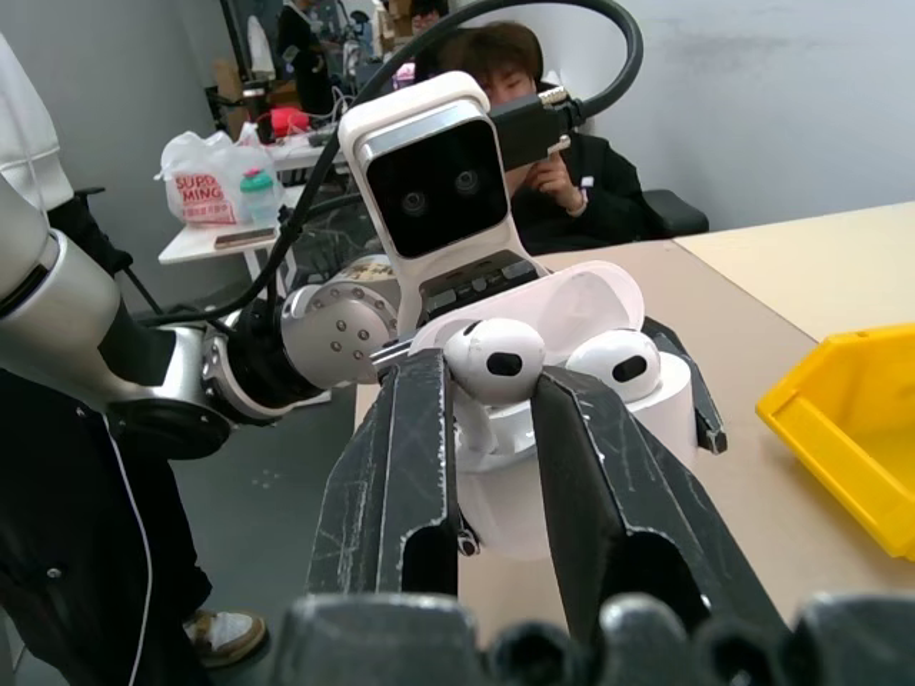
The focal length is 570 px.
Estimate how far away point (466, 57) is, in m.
0.93
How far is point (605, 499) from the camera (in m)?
0.06
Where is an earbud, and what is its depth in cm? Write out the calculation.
Pixel: (621, 356)
Edge pixels: (587, 341), (659, 382)
Apparent size = sqrt((659 - 587)^2 + (382 - 341)^2) = 83 px
Actual size: about 1.7 cm
Depth = focal length * actual size / apparent size = 570 * 1.7 / 83 = 11.7 cm
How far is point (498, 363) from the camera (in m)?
0.10
